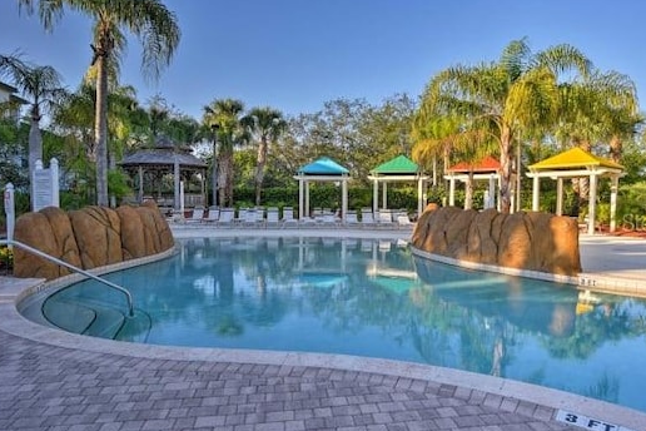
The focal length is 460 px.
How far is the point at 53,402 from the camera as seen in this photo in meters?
3.48

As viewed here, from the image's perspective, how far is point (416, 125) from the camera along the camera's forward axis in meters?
15.4

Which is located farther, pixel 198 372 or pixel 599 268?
pixel 599 268

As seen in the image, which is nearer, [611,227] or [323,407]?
[323,407]

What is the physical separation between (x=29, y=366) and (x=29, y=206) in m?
18.1

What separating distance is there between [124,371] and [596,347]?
229 inches

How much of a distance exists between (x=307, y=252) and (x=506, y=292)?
7.40 meters

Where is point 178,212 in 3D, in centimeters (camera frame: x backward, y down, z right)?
(-2413, -16, -750)

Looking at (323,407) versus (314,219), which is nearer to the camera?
(323,407)

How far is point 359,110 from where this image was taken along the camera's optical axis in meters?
35.6

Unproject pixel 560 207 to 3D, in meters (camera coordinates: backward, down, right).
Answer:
(-21.64, -0.38, 11.18)

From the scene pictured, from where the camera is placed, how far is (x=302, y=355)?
4468mm

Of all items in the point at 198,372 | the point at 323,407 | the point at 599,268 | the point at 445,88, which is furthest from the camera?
the point at 445,88

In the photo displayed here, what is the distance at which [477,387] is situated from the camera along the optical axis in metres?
3.68

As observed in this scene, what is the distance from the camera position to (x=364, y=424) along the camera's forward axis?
10.4ft

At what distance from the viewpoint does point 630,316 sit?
7427 millimetres

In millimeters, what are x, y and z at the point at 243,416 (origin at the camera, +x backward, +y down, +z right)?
(-3262, 1423, -562)

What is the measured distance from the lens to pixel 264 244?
56.1ft

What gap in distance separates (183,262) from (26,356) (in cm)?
851

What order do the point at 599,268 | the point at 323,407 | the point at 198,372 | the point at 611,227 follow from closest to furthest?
the point at 323,407 → the point at 198,372 → the point at 599,268 → the point at 611,227

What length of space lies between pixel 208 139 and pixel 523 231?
21.9 meters

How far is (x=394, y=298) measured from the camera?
886cm

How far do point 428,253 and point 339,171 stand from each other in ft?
33.2
